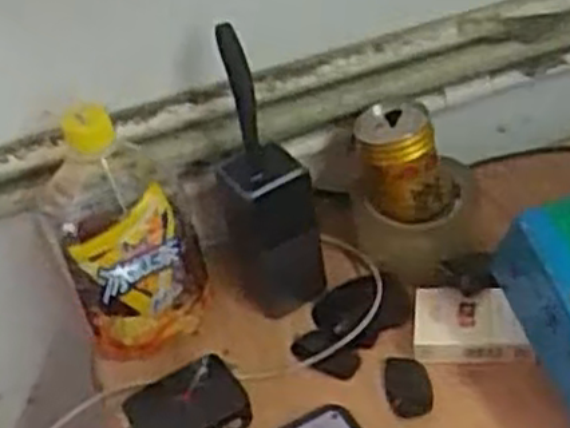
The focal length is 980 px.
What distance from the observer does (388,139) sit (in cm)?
72.1

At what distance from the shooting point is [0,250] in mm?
737

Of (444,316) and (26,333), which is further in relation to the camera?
(26,333)

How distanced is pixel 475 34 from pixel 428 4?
0.446 feet

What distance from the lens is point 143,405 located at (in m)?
0.698

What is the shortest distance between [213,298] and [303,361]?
88 millimetres

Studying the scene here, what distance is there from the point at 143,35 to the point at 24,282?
20.8 centimetres

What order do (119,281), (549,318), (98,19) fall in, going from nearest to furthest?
(549,318) → (119,281) → (98,19)

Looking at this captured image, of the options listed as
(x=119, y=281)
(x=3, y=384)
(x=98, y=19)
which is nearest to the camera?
(x=119, y=281)

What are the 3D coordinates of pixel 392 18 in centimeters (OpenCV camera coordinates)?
(10.2, -18.5, 92.0)

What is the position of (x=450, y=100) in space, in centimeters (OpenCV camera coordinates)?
(13.7, -9.4, 80.7)

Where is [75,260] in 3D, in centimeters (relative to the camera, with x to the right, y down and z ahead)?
(-13.8, 3.1, 66.4)

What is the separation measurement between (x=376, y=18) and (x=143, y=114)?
31.1 cm

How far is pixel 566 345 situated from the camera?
1.952ft

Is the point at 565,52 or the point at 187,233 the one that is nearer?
the point at 187,233

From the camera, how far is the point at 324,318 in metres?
0.750

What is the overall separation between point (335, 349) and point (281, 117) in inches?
7.29

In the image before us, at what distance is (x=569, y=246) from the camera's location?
23.43 inches

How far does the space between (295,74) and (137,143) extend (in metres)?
0.126

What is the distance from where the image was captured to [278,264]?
735 mm

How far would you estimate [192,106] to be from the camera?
2.369 ft

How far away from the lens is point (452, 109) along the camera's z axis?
2.679ft

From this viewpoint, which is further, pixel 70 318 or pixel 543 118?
pixel 543 118
